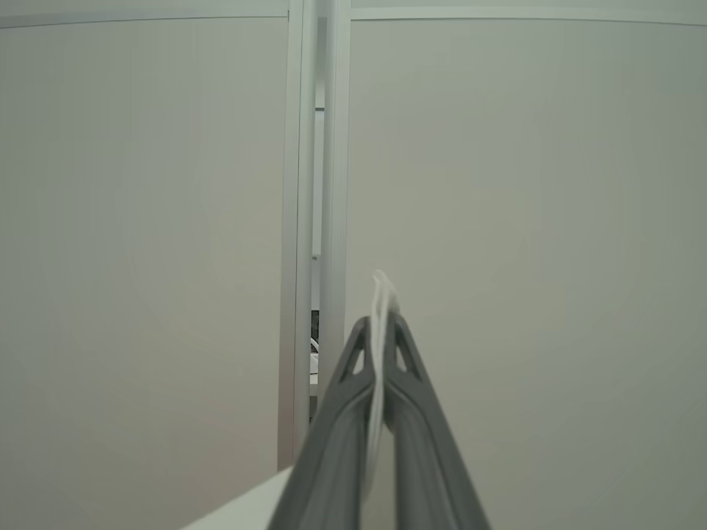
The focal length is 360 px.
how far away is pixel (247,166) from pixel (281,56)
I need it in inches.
5.5

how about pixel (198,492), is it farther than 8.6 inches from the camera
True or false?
true

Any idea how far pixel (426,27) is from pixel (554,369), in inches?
16.9

